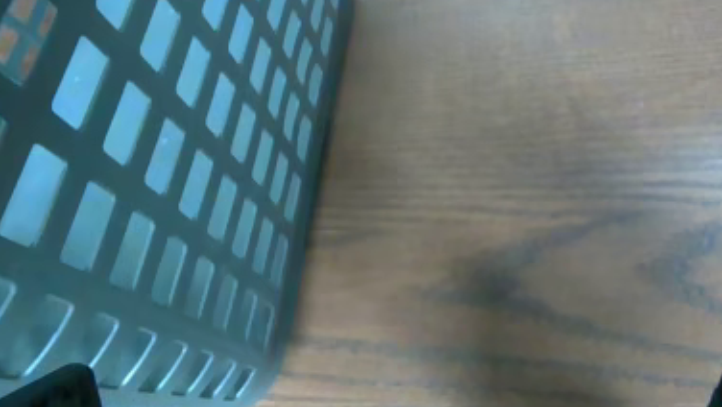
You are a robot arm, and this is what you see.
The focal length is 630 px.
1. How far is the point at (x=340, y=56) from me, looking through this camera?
41.0 cm
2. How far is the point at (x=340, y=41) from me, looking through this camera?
40.7 cm
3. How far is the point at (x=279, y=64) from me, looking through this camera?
31.0 cm
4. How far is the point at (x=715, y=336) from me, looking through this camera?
28.8 cm
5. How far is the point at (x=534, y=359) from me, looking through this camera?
31.1 cm
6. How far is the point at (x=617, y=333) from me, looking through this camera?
30.3 cm
